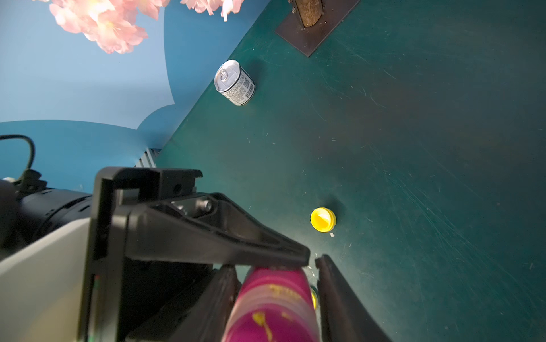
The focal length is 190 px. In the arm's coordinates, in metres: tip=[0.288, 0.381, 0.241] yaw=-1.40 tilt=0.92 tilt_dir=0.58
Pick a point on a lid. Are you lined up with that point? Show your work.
Lid: at (272, 323)
Spot straight below the gripper: (344, 249)
Error right in the image ≈ 0.009 m (as if seen from straight overhead; perspective puts the point's pixel left of the landing spot)
Error up in the image ≈ -0.014 m
Image right, in the arm's axes = (cos(yaw), sin(yaw)) = (cos(-1.40), sin(-1.40)) = (0.170, -0.985)
Image up, in the arm's axes = (-sin(yaw), cos(yaw)) = (0.985, 0.170)
Move = error right × image right + error up × image up = 0.009 × (0.170, -0.985) + (-0.014) × (0.985, 0.170) = (-0.012, -0.011) m
Goal = tip + move = (0.288, 0.381) + (-0.012, -0.011) = (0.276, 0.370) m
Distance to move = √((-0.012)² + (-0.011)²) = 0.016 m
Lined up (within 0.02 m)? 0.016 < 0.02, so yes
